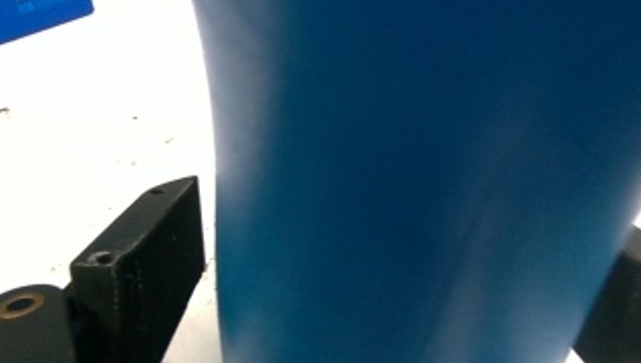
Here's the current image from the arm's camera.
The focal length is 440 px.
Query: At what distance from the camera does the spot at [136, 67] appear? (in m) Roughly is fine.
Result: Its depth is about 0.29 m.
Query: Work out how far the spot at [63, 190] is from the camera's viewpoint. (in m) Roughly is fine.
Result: 0.20 m from the camera.
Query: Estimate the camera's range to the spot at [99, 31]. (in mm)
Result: The spot at [99, 31] sits about 331 mm away.
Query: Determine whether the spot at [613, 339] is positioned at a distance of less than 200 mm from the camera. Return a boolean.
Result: true
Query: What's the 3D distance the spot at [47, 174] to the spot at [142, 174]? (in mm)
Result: ~45 mm
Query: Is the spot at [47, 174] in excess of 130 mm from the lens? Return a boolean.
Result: true
